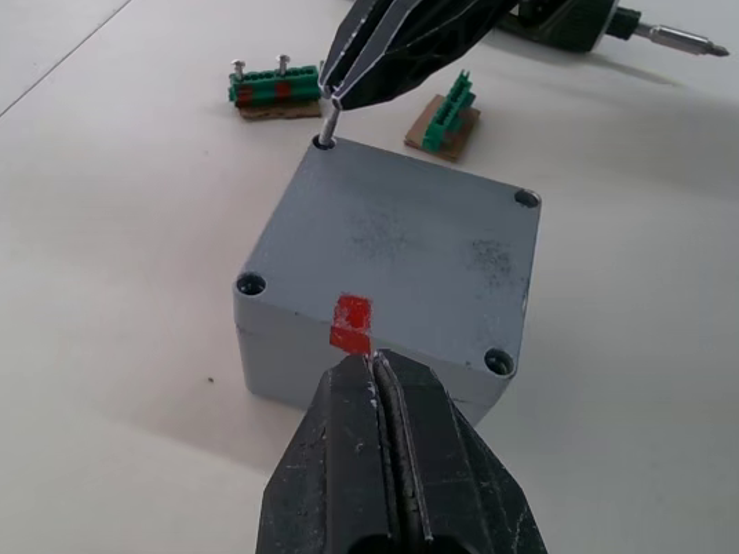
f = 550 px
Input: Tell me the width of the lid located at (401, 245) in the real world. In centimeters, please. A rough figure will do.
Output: Best guess: 7 cm.
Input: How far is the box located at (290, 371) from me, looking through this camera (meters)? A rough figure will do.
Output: Around 0.16 m.
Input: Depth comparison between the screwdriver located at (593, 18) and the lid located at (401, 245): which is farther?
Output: Probably the screwdriver.
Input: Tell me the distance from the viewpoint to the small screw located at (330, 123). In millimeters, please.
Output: 168 mm.
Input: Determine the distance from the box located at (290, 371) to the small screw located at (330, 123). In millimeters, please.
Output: It's about 77 mm.
